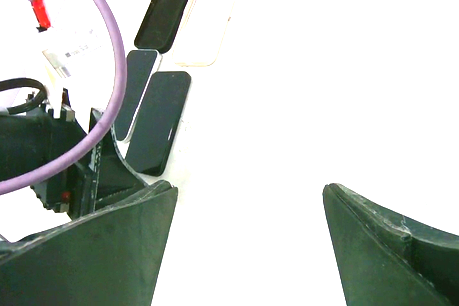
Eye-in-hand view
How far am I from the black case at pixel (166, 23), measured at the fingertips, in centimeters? 38.0
